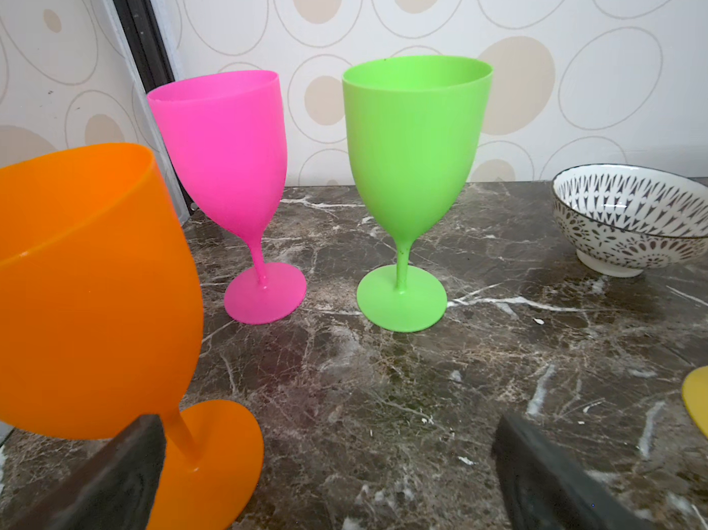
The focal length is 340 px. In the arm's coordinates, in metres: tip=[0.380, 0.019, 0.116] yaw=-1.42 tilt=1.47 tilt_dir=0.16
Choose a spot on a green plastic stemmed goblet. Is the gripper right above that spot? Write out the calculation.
Green plastic stemmed goblet: at (413, 99)
Where the gripper would land: below the image
Offset right in the image ≈ 0.045 m
Offset up in the image ≈ 0.118 m
Image right, in the arm's axes = (cos(yaw), sin(yaw)) = (cos(-1.42), sin(-1.42)) = (0.150, -0.989)
Image up, in the arm's axes = (-sin(yaw), cos(yaw)) = (0.989, 0.150)
Move = offset right × image right + offset up × image up = 0.045 × (0.150, -0.989) + 0.118 × (0.989, 0.150) = (0.123, -0.027) m
Goal = tip + move = (0.380, 0.019) + (0.123, -0.027) = (0.503, -0.008) m
Distance to move = √(0.123² + (-0.027)²) = 0.126 m
Lined up (within 0.02 m)? 0.126 ≥ 0.02, so no
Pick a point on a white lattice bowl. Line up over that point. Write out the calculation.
White lattice bowl: at (639, 218)
Where the gripper would land: below the image
Offset right in the image ≈ 0.269 m
Offset up in the image ≈ 0.209 m
Image right, in the arm's axes = (cos(yaw), sin(yaw)) = (cos(-1.42), sin(-1.42)) = (0.150, -0.989)
Image up, in the arm's axes = (-sin(yaw), cos(yaw)) = (0.989, 0.150)
Move = offset right × image right + offset up × image up = 0.269 × (0.150, -0.989) + 0.209 × (0.989, 0.150) = (0.247, -0.235) m
Goal = tip + move = (0.380, 0.019) + (0.247, -0.235) = (0.627, -0.216) m
Distance to move = √(0.247² + (-0.235)²) = 0.341 m
Already lined up (within 0.02 m)? 0.341 ≥ 0.02, so no
